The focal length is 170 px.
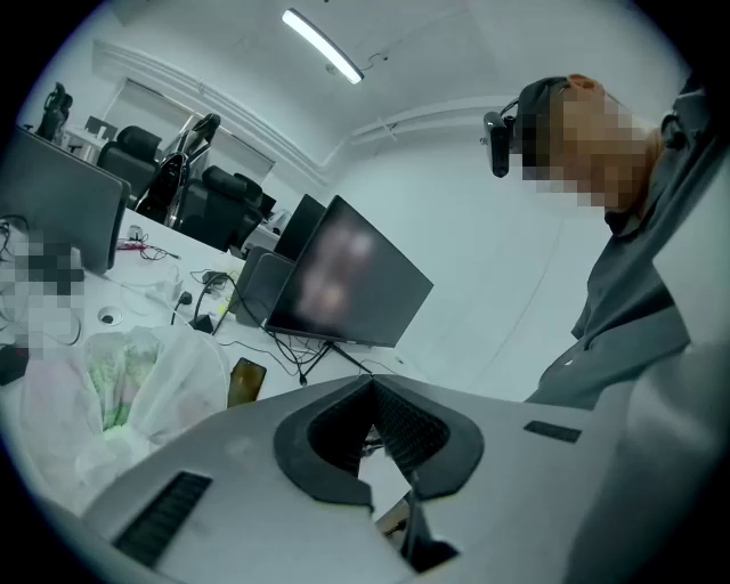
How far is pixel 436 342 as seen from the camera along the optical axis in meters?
1.020

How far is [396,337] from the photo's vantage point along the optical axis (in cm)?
78.2

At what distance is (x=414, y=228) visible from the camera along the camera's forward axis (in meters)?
1.429

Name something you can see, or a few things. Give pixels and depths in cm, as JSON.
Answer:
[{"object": "dark monitor", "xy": [349, 274], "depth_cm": 46.4}]

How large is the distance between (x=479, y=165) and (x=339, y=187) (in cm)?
221.1

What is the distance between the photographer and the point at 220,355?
238 millimetres

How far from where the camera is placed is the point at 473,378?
2.674 ft

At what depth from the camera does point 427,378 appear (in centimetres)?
96.9

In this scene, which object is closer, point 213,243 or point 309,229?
point 309,229

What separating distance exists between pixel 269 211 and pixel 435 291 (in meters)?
2.779

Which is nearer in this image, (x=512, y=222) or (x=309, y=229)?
(x=309, y=229)

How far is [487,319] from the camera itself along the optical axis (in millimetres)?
873

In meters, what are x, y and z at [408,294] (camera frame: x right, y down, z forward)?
(0.167, 0.017, 0.681)

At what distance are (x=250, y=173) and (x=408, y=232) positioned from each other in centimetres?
305.1

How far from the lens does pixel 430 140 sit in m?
1.697

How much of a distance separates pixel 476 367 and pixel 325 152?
3525 millimetres

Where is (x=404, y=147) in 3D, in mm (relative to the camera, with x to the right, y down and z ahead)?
(514, -1996, 1971)

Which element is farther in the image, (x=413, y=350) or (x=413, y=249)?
(x=413, y=249)
